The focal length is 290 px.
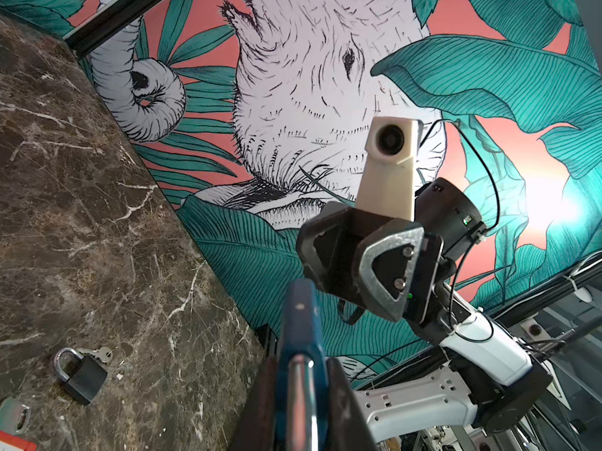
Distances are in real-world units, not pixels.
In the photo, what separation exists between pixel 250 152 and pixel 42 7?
1.402 feet

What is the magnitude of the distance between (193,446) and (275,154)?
0.507 meters

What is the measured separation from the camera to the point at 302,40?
0.609 m

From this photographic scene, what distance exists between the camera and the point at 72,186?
1.264 feet

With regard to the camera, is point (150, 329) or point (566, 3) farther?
point (566, 3)

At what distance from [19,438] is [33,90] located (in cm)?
41.2

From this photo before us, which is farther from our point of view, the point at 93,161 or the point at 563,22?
the point at 563,22

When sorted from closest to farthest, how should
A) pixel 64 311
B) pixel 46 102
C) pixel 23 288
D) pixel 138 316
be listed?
pixel 23 288, pixel 64 311, pixel 138 316, pixel 46 102

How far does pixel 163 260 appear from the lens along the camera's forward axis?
0.492 metres

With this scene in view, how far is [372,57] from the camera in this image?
616 millimetres

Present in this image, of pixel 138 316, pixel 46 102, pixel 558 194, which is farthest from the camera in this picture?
pixel 558 194

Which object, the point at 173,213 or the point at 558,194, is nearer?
the point at 173,213

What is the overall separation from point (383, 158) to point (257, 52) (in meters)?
0.523

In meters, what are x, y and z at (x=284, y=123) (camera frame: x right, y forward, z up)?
(-0.039, 0.647, 0.219)

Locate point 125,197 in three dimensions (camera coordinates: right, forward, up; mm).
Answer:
(-292, 480, 46)

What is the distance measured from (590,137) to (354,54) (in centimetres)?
58.1

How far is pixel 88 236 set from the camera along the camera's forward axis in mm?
370

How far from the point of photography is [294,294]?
99 millimetres

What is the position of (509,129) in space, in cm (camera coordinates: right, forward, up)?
(47.6, 65.5, 20.6)

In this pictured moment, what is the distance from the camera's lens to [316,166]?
67.0 centimetres

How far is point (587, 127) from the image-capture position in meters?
0.662

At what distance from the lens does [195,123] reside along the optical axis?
0.646 m

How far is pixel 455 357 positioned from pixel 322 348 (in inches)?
14.60
